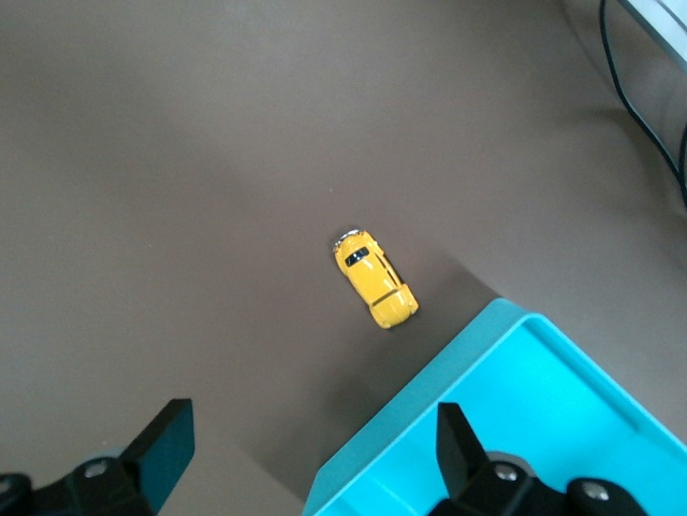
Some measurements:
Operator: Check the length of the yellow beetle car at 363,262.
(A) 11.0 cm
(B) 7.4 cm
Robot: (A) 11.0 cm
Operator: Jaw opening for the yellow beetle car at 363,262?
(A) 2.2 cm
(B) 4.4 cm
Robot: (B) 4.4 cm
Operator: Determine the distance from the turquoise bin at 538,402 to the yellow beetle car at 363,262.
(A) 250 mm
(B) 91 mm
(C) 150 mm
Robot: (A) 250 mm
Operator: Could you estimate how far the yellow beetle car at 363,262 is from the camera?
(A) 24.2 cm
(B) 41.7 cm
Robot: (B) 41.7 cm
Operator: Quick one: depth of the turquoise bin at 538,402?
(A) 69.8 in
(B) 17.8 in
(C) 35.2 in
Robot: (B) 17.8 in
